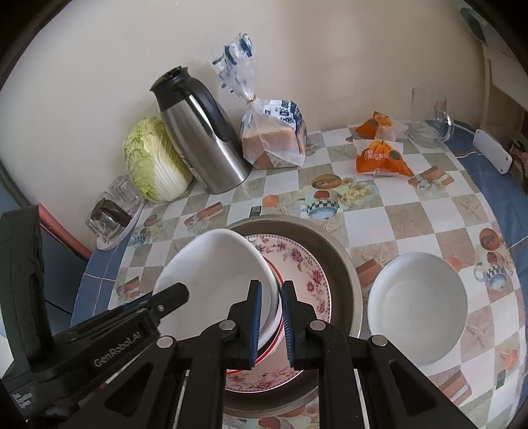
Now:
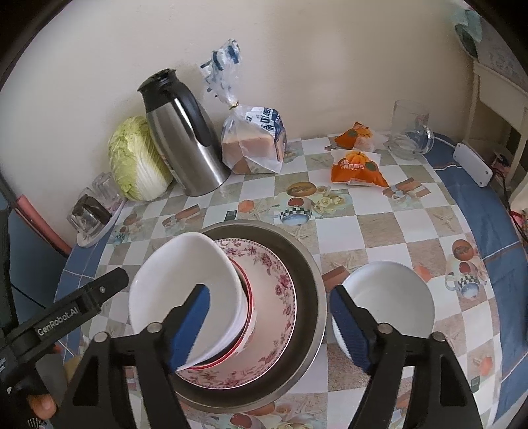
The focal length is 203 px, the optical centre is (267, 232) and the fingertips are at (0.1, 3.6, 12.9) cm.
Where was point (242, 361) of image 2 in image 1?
[273, 362]
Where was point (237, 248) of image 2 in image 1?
[265, 244]
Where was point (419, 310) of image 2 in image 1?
[453, 302]
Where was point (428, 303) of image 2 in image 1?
[461, 295]
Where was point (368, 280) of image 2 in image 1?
[402, 273]
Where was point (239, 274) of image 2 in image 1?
[272, 270]
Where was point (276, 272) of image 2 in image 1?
[308, 267]
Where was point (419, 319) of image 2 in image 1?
[453, 312]
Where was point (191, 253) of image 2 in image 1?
[219, 251]
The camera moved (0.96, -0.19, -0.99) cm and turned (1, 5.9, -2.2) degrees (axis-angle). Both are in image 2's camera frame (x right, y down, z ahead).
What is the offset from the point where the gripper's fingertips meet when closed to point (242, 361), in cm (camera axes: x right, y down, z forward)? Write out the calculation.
Match in image 1: (273, 362)
Lens distortion: too large to triangulate
Depth by eye ≈ 18.5 cm
Right of the camera ≈ -2.7 cm
Down from the camera ≈ 13.8 cm
Offset = (right, down, depth) - fingertips = (-2.7, 13.8, 18.5) - (0.1, 3.6, 12.9) = (-2.8, 10.2, 5.6) cm
Between the fingers? no
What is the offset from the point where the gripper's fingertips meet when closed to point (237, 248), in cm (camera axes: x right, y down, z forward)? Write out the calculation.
Match in image 1: (265, 244)
Lens distortion: small
Corrected for the turn = (265, 244) rotated by (-1, -5.9, 2.2) degrees = (243, 247)
Shift in x = 243 - 237 = 6 px, too small to triangulate
Depth by eye ≈ 25.5 cm
Right of the camera = (x - centre x) · depth / focal length = (237 - 267) · 25.5 / 203 = -3.8 cm
Down from the camera = (y - centre y) · depth / focal length = (248 - 232) · 25.5 / 203 = 2.0 cm
Offset = (right, down, depth) - fingertips = (-3.8, 2.0, 25.5) - (0.1, 3.6, 12.9) = (-3.9, -1.6, 12.6) cm
Between the fingers? no
